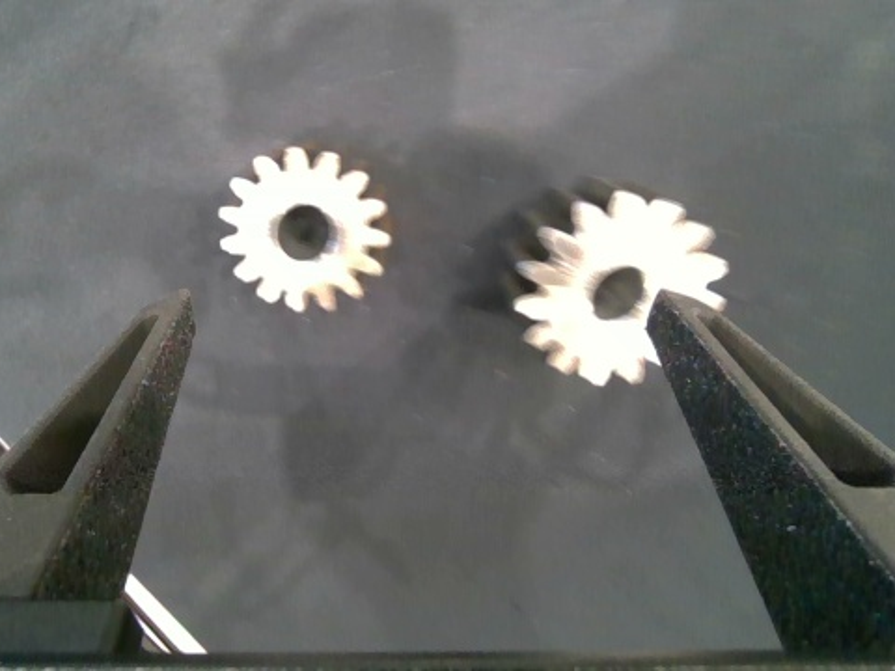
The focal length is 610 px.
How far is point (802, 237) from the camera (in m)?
0.173
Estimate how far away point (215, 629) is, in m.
0.241
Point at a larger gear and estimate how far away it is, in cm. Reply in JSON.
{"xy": [633, 254], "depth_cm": 14.7}
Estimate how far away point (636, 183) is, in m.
0.169
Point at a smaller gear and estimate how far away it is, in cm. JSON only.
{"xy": [302, 220], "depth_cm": 15.7}
